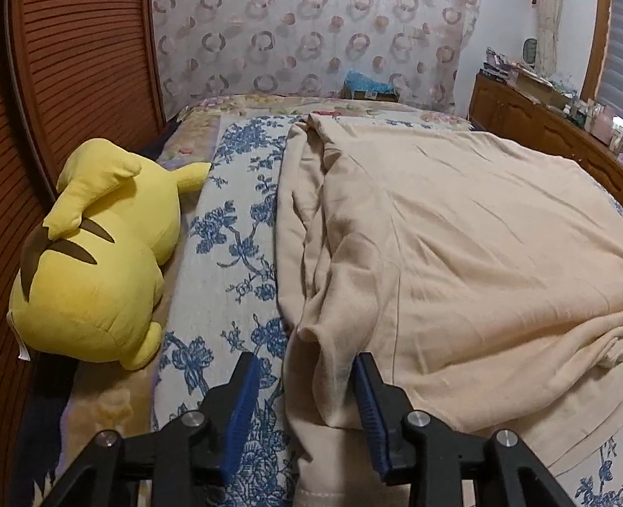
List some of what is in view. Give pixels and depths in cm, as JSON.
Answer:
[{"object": "cream garment", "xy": [483, 262], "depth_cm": 17.2}, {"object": "yellow plush toy", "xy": [100, 262], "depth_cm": 31.8}, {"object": "bed", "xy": [233, 232], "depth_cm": 19.3}]

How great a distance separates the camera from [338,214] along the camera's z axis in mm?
173

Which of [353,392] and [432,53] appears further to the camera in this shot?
[432,53]

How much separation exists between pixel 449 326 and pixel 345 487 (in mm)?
85

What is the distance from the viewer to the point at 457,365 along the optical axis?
0.12 meters

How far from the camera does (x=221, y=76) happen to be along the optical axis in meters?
1.74

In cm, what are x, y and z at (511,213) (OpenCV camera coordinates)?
(18.3, -4.1, 23.2)

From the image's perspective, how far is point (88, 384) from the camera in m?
0.32

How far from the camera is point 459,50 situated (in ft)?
5.39

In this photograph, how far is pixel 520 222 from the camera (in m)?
0.22

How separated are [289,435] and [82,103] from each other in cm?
83.4

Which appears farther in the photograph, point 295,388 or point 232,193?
point 232,193

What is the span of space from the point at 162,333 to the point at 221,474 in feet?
1.35

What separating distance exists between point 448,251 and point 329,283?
0.09 meters

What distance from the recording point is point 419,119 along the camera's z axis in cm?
126.2

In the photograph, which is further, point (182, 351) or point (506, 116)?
point (506, 116)

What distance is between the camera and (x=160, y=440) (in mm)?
58

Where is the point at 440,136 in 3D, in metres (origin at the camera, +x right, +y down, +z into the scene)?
(0.162, -0.151, 0.339)
